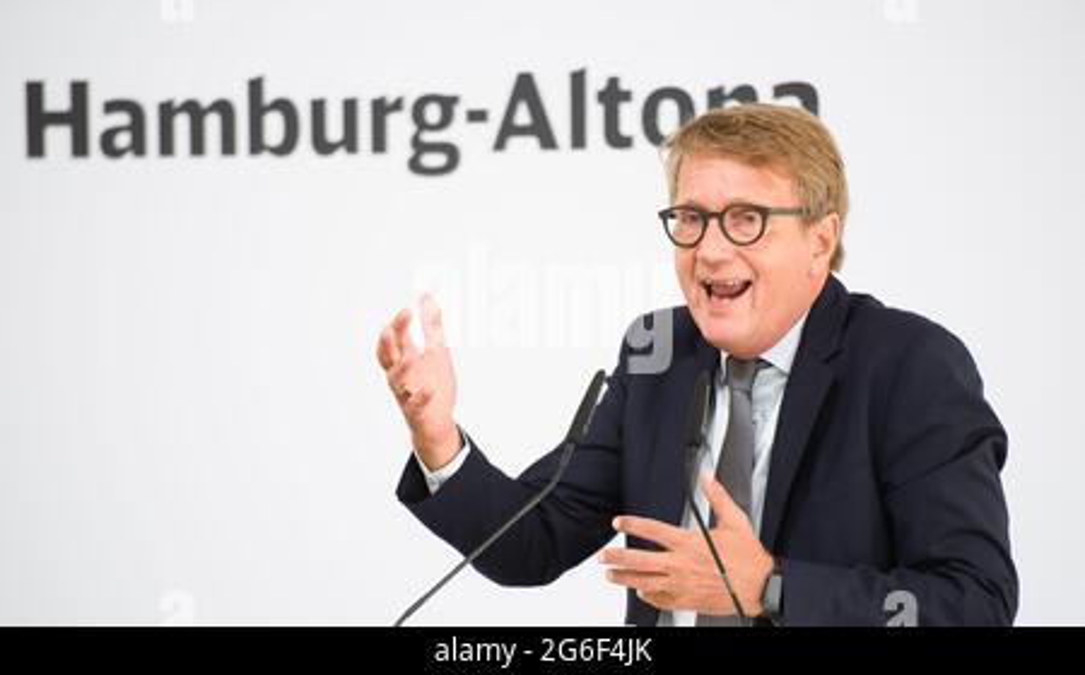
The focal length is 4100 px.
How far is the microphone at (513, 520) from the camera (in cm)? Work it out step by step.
Edge pixels: (606, 372), (399, 626)
True size parallel to the image plane ≈ 28.7 cm
Size in pixels = sqrt((606 - 399)^2 + (626 - 372)^2) = 328 px
Depth = focal length * true size / size in pixels = 4100 * 28.7 / 328 = 358.8 cm
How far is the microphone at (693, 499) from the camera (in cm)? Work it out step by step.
Edge pixels: (704, 375), (739, 624)
True size parallel to the image plane ≈ 21.9 cm
Size in pixels = sqrt((739 - 704)^2 + (624 - 375)^2) = 251 px
Depth = focal length * true size / size in pixels = 4100 * 21.9 / 251 = 357.7 cm
